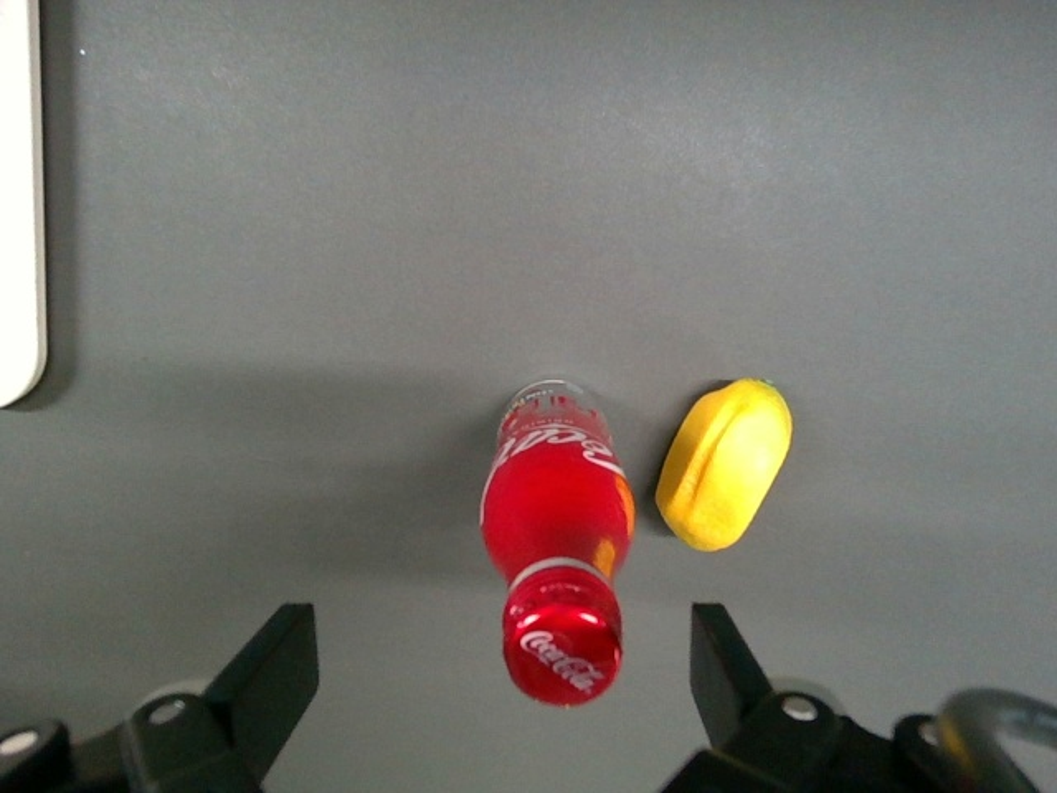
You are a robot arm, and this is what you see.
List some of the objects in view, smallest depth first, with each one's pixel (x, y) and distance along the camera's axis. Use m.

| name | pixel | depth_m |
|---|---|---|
| red coca-cola bottle | [557, 516] | 0.172 |
| yellow fruit | [732, 445] | 0.270 |
| white plastic object | [22, 218] | 0.289 |

